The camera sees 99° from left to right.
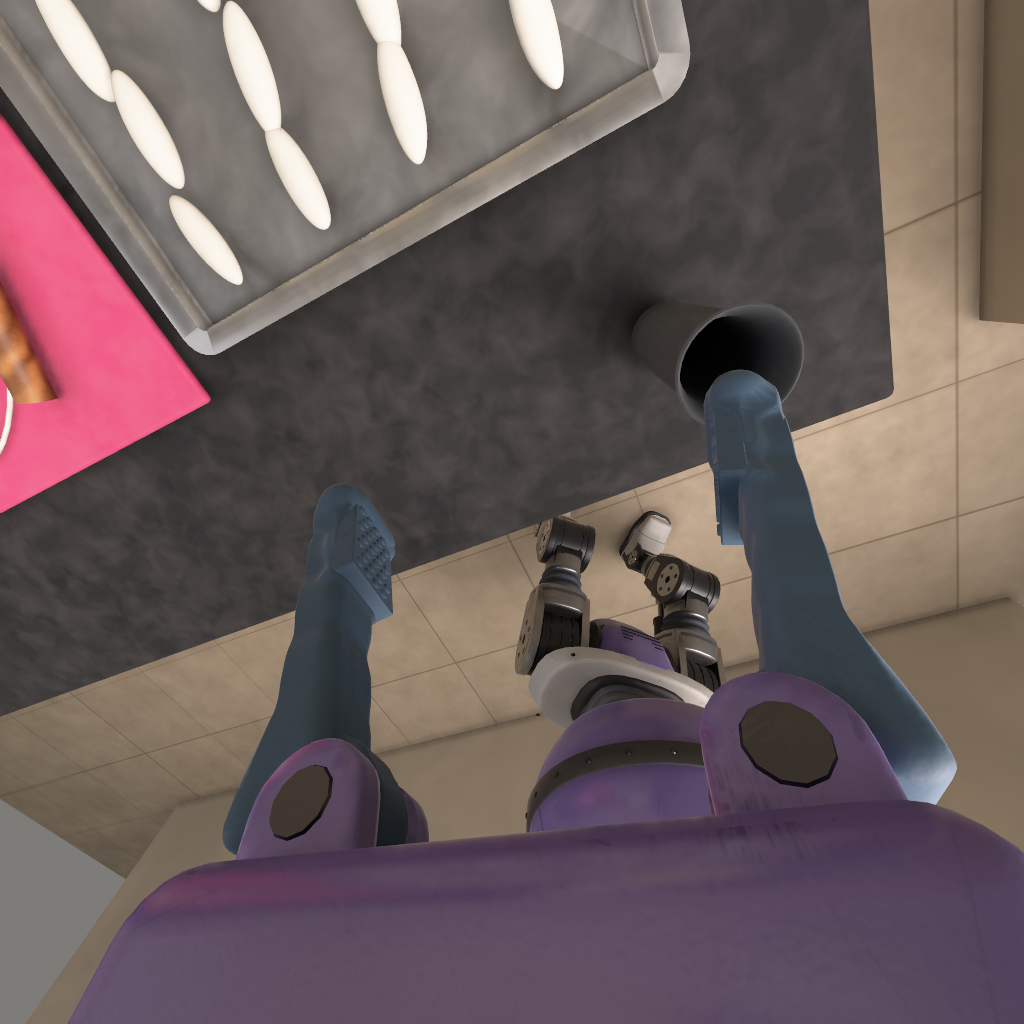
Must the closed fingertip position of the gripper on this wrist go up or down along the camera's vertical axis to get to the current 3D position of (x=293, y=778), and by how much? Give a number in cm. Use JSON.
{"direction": "down", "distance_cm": 5.2}

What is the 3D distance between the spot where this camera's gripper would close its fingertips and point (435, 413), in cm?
46.8

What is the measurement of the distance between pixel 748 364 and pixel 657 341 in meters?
0.081

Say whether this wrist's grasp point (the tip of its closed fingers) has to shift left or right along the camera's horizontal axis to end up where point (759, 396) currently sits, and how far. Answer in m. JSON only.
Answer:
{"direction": "right", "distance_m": 0.053}

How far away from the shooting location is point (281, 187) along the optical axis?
465 millimetres

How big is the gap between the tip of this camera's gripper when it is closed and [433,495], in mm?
510

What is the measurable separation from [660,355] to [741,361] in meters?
0.072

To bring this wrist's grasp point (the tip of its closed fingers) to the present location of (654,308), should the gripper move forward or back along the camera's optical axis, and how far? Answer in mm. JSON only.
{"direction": "forward", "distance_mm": 348}

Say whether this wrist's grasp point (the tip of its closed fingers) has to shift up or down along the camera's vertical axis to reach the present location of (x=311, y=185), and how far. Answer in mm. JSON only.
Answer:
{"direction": "up", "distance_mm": 297}

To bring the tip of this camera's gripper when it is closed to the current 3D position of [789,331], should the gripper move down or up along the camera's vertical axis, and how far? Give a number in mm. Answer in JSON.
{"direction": "up", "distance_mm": 116}

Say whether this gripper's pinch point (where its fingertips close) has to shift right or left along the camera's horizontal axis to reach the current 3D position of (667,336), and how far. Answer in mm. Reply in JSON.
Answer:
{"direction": "right", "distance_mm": 130}

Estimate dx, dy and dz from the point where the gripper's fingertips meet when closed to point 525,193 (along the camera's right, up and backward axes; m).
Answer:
(0.009, 0.322, -0.326)

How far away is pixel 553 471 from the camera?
23.75 inches

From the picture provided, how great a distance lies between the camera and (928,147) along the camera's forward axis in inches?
38.73

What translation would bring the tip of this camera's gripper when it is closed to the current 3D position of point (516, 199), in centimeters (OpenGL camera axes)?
(-0.1, 31.8, -32.9)

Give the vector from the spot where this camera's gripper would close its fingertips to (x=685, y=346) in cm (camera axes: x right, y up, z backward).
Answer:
(12.0, 10.7, -18.1)

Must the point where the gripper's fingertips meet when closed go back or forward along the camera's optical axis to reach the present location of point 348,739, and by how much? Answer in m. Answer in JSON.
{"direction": "back", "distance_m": 0.059}

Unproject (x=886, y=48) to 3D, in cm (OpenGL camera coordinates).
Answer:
(78.2, 96.8, -91.6)

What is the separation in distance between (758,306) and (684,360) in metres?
0.219

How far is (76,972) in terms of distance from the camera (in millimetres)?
1801
